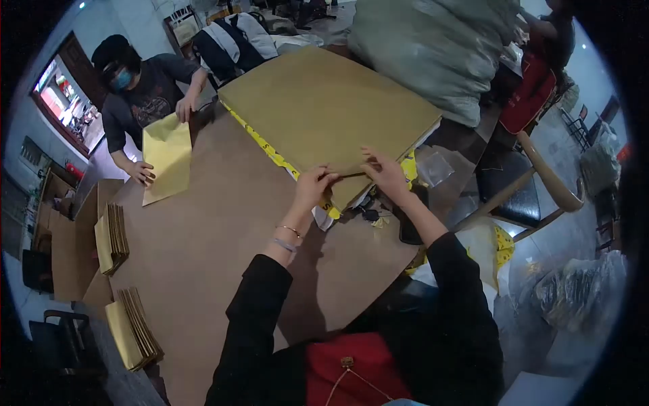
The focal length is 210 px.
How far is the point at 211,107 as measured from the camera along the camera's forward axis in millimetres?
743

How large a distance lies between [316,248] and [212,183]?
0.440 m

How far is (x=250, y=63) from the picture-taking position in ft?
2.951

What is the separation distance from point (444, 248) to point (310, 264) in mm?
308

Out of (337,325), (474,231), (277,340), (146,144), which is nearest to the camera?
(277,340)

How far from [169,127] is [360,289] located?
0.874 meters

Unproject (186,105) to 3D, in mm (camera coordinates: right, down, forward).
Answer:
(-500, -386, 603)

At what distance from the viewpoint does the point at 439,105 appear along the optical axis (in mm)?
576

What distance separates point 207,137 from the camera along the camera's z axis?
2.210 ft

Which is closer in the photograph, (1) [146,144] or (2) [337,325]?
(2) [337,325]

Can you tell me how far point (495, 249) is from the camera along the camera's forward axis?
752 millimetres

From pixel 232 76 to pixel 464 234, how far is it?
148.8 cm

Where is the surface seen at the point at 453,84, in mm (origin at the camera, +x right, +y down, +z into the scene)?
(484, -440, 530)

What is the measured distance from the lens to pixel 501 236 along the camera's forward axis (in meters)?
0.657

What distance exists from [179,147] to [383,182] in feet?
2.359

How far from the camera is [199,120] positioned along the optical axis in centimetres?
68.8

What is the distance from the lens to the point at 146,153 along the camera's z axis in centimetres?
60.9

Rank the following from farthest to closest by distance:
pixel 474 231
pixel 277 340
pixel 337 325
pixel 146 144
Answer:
pixel 474 231
pixel 146 144
pixel 337 325
pixel 277 340

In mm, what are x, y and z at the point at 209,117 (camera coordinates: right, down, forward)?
(-437, -358, 697)

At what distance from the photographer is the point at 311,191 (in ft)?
1.426

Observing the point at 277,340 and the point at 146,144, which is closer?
the point at 277,340

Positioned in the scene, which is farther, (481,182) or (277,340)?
(481,182)

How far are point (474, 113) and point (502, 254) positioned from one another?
0.726m
